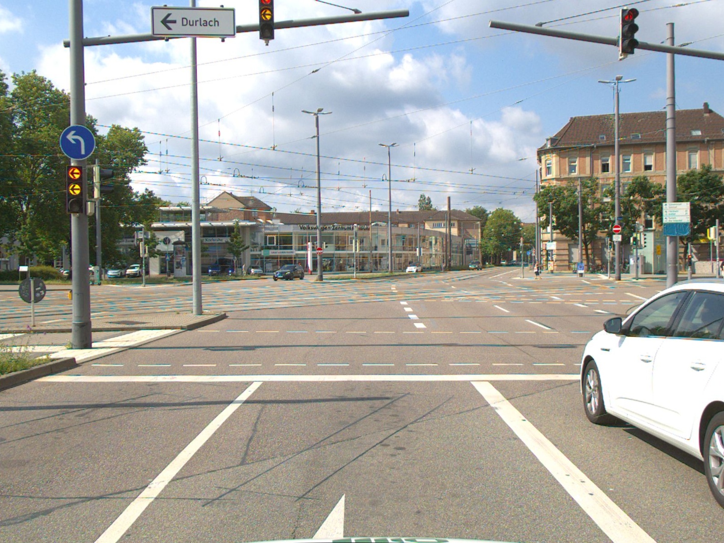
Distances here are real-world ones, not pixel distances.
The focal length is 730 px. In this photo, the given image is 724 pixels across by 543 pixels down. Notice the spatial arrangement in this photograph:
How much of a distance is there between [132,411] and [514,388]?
477 centimetres

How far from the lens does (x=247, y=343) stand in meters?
14.4

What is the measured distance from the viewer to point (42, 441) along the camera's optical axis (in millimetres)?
6256

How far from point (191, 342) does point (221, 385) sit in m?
5.43

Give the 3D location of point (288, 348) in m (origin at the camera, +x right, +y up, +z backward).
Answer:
(-1.37, -1.37, -13.69)

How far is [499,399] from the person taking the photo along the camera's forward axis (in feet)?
28.2

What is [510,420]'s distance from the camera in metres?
7.46

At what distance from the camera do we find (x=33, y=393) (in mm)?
8767

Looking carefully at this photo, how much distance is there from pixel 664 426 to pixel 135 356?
893 cm

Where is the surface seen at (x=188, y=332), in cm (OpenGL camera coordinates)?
(-397, -134, -1669)

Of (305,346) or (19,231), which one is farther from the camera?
(19,231)

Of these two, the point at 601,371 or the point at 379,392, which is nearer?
the point at 601,371

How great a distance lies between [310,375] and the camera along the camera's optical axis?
10.3m

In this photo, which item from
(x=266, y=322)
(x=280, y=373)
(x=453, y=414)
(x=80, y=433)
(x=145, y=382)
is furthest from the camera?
(x=266, y=322)

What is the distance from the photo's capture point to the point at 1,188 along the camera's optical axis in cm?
6547

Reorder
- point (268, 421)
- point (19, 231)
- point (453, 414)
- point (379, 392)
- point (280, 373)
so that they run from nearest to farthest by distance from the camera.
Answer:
point (268, 421), point (453, 414), point (379, 392), point (280, 373), point (19, 231)

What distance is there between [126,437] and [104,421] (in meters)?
0.69

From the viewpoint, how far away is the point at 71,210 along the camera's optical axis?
68.5 meters

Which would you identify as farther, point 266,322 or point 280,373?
point 266,322

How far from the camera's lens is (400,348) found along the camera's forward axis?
46.1ft

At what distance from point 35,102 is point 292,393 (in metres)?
71.7

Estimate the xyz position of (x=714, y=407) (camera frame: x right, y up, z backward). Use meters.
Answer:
(2.41, -0.89, -5.04)

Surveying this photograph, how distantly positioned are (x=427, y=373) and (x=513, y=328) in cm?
852
